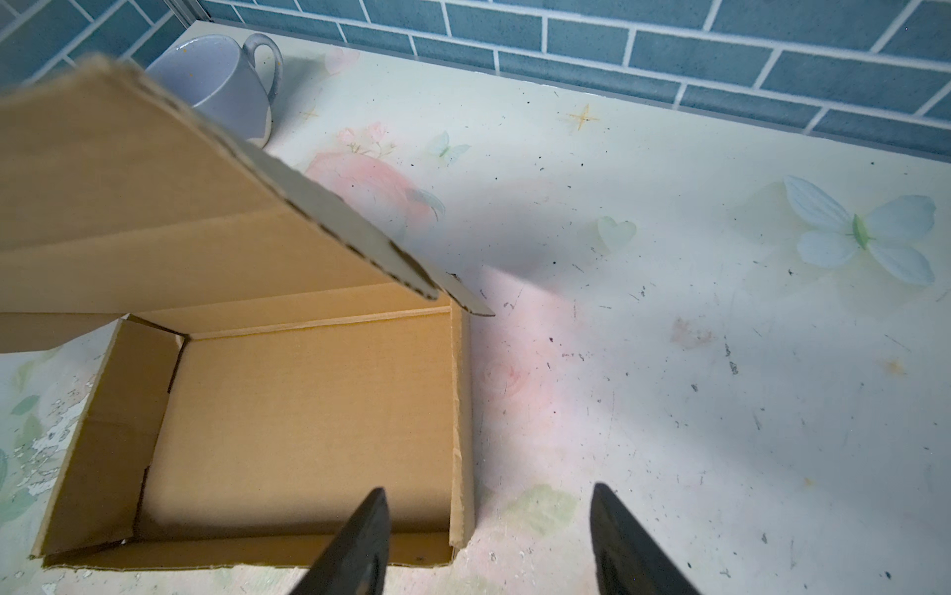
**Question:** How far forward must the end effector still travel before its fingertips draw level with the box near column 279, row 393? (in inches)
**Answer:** 6.4

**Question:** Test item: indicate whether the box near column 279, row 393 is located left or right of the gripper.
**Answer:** left

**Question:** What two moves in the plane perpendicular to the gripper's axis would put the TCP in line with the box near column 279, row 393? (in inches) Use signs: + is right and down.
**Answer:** -6.9, 4.0

